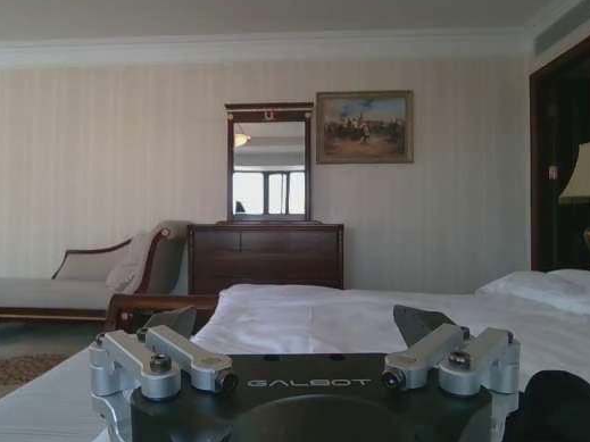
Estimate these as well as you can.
> How far from the camera would you say the spot at column 97, row 227 is? No need to be exact. Write numbers in words.
twelve feet
> does the camera sit more than 20 feet from the spot at column 537, row 53
no
> What's the depth to the spot at column 247, row 226? No need to be exact. Write numbers in words.
eleven feet
> how far is the spot at column 246, row 217 from the spot at column 202, row 236 in real life
No need to be exact. Write numbers in words.
two feet
> Camera-to-spot at column 168, row 32 range? No need to be exact. Write numbers in words.
twelve feet
> In this image, is the spot at column 246, row 217 over 6 feet away from the camera?
yes
> what is distance of the spot at column 202, row 236 to the camera
No need to be exact. Write numbers in words.
eleven feet
> The spot at column 155, row 166 — depth? No need to be exact. Write numbers in words.
twelve feet
